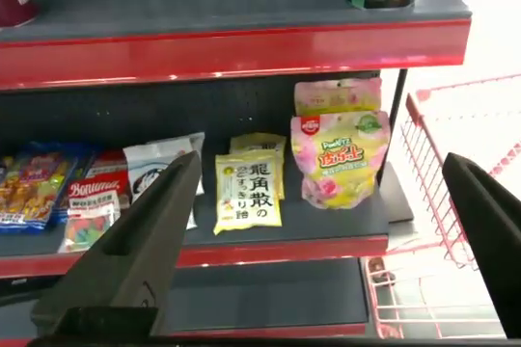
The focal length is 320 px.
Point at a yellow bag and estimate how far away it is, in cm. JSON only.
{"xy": [249, 202], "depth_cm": 63.0}
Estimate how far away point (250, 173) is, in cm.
66.6
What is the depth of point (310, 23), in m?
0.271
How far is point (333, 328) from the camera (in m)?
0.875
